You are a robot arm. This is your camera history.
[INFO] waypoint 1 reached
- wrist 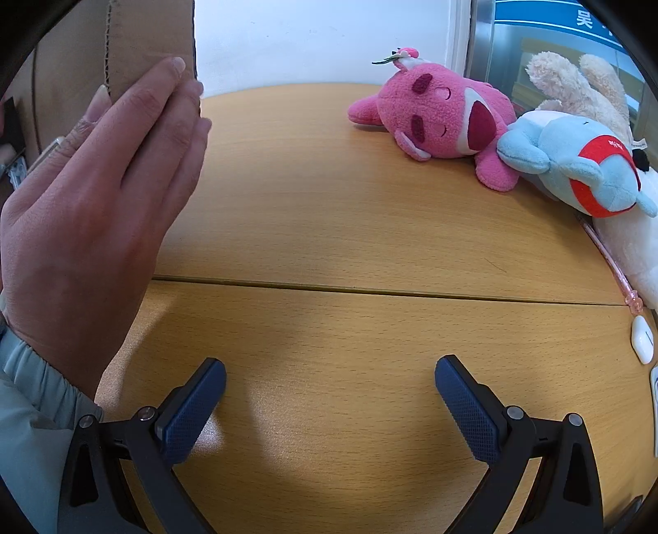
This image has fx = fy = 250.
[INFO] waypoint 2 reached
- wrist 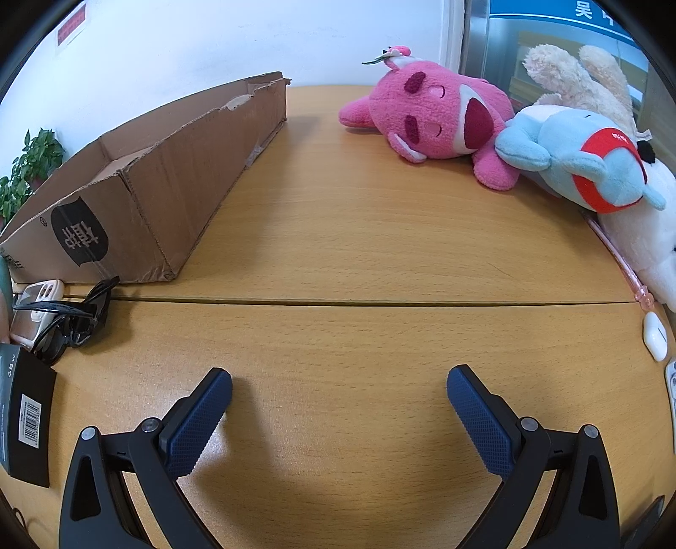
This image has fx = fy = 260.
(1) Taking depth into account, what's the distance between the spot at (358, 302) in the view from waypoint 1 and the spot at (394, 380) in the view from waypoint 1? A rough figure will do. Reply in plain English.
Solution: Around 4 cm, point to point.
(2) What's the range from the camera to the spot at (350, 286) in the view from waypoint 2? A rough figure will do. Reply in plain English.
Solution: The spot at (350, 286) in the view from waypoint 2 sits about 14 cm away.
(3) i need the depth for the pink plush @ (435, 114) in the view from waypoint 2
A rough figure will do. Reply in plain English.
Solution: Its depth is about 18 cm.
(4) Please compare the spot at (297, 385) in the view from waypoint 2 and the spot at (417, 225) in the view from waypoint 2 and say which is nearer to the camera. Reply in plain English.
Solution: The closer one is the spot at (297, 385) in the view from waypoint 2.
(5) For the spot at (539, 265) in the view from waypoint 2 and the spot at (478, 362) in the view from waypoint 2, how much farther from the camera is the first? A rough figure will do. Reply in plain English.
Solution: It's 4 cm farther away.
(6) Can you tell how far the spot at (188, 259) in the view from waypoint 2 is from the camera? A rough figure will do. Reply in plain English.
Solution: Roughly 16 cm.
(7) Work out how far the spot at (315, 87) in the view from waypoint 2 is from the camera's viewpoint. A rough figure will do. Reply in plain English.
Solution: Estimated at 56 cm.
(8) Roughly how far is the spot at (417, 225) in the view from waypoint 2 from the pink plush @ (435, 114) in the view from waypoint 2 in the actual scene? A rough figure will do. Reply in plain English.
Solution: About 12 cm apart.
